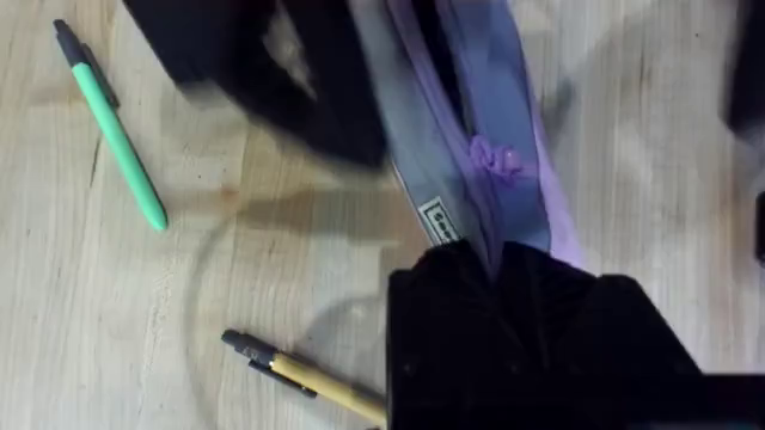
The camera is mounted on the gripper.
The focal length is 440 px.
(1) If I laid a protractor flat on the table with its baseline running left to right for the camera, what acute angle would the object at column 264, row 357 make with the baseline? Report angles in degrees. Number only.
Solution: 27
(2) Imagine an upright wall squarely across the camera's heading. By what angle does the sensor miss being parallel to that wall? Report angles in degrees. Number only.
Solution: 84
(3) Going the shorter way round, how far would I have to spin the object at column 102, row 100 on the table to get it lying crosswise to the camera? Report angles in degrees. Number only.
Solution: 63
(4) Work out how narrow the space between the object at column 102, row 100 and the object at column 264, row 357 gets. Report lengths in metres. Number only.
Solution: 0.072
